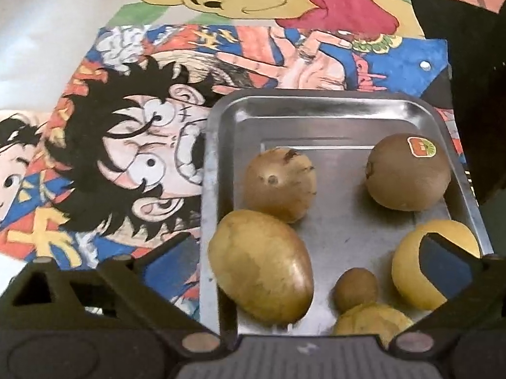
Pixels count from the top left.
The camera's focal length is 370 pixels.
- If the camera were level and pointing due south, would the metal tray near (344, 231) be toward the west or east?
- West
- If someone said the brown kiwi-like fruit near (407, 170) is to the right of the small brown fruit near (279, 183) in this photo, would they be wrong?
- No
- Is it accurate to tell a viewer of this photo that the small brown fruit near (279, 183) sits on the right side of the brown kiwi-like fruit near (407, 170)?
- No
